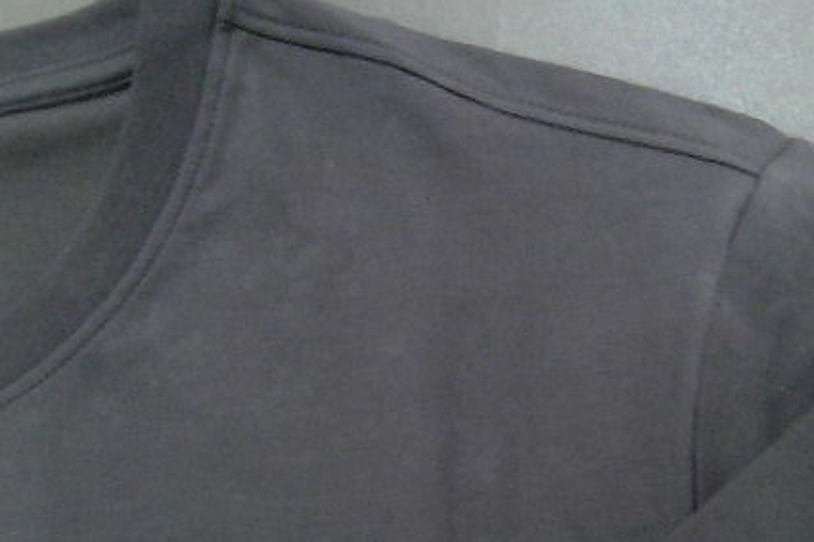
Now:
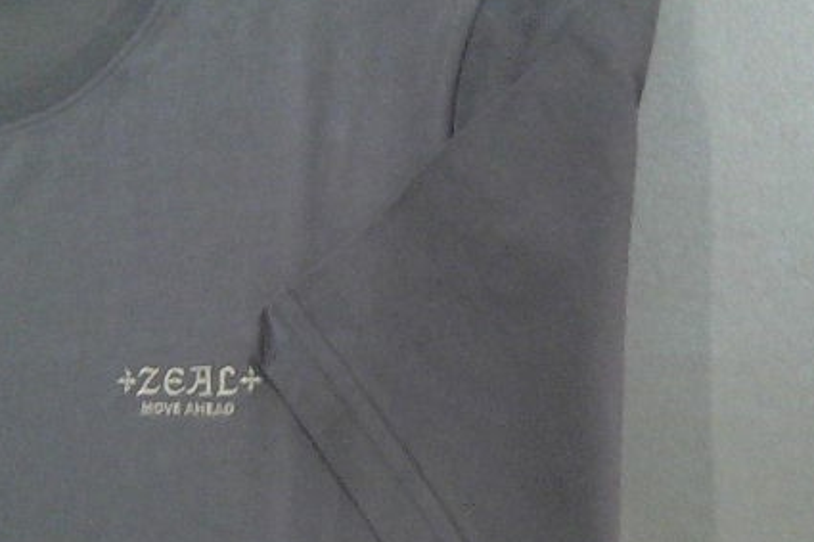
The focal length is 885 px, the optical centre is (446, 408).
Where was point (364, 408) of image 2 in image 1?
out of view
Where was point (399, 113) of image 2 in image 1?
[581, 447]
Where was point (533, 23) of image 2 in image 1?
[782, 318]
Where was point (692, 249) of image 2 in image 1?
out of view
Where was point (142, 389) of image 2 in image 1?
out of view
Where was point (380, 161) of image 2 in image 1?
[557, 523]
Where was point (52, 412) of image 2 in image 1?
out of view
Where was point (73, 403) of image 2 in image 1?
out of view
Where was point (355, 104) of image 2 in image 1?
[505, 428]
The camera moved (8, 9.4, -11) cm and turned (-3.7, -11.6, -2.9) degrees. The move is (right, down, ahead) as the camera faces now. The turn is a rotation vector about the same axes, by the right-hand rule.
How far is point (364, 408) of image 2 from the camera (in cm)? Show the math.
Match in image 1: out of view, so can't triangulate
Depth by eye ≈ 27.6 cm
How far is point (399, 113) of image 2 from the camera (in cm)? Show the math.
Match in image 1: (581, 447)
Lens distortion: small
With the camera's turn undone = (581, 447) rotated by (3.7, 11.6, 2.9) degrees = (772, 402)
Disparity in x = 772 − 399 = 373 px
Pixels from centre = 772 − 446 = 326 px
Depth = (focal length × move right − pixels from centre × move ahead) / disparity = (885 × 8 − 326 × (-11)) / 373 = (7080 − (-3586)) / 373 = 10666 / 373 = 28.6 cm
